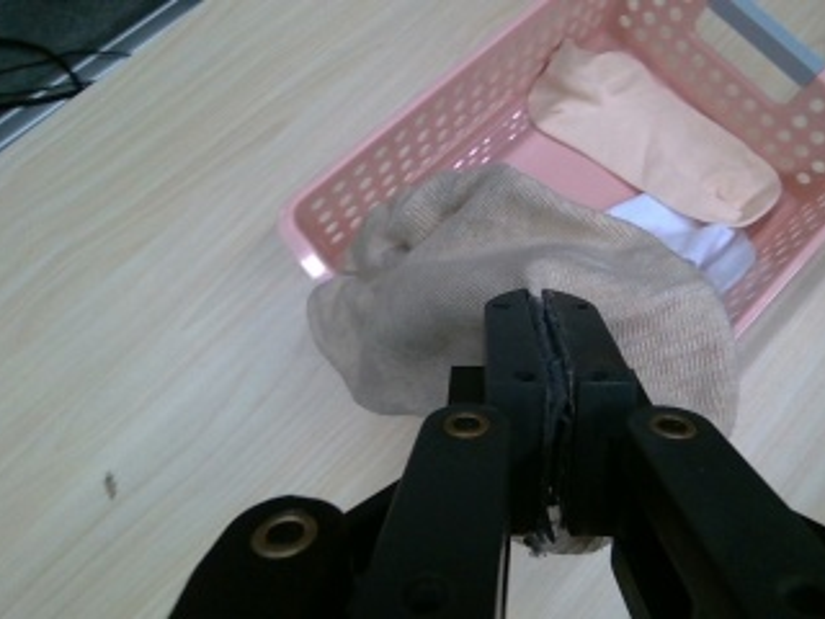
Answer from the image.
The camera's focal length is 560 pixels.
(1) For reaching the peach sock at (x=656, y=127), does the white cloth at (x=694, y=238) go up or down in the picture?
Solution: up
(2) Look at the pink basket at (x=328, y=205): is the beige sock at (x=509, y=282) to its left or its right in the photo?
Solution: right
(3) Is the peach sock at (x=656, y=127) on the right-hand or left-hand side of the beige sock at (x=509, y=282) in this picture?
Solution: right
(4) Tell me whether the white cloth at (x=694, y=238) is left or right of the beige sock at (x=509, y=282) in the image.
Solution: right
